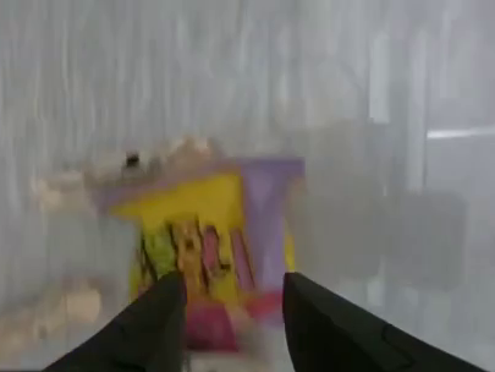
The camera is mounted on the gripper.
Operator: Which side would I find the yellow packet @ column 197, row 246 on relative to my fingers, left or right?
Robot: Going by the photo, left.
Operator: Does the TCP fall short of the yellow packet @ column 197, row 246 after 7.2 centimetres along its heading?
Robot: No.
